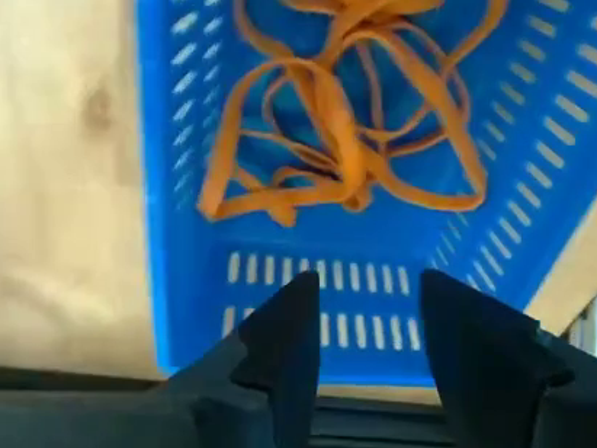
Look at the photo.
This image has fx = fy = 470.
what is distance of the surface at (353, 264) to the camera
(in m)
0.196 m
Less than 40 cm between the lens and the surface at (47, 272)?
yes
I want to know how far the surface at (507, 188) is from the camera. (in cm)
14.6 cm
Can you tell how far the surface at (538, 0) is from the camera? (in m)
0.130 m
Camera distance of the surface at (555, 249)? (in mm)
127 mm
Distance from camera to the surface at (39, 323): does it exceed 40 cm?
no
